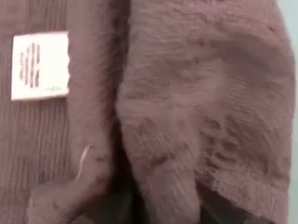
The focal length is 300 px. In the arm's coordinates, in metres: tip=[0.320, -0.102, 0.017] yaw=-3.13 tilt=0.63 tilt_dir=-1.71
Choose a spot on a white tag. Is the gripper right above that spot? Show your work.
White tag: at (40, 63)
Going straight down, the gripper lands at: (156, 192)
Offset right in the image ≈ -0.043 m
Offset up in the image ≈ 0.048 m
Image right, in the arm's axes = (cos(yaw), sin(yaw)) = (cos(-3.13), sin(-3.13)) = (-1.000, -0.012)
Image up, in the arm's axes = (-sin(yaw), cos(yaw)) = (0.012, -1.000)
Move = offset right × image right + offset up × image up = -0.043 × (-1.000, -0.012) + 0.048 × (0.012, -1.000) = (0.044, -0.047) m
Goal = tip + move = (0.320, -0.102) + (0.044, -0.047) = (0.364, -0.149) m
Length of the move = √(0.044² + (-0.047)²) = 0.064 m
Lined up (within 0.02 m)? 0.064 ≥ 0.02, so no
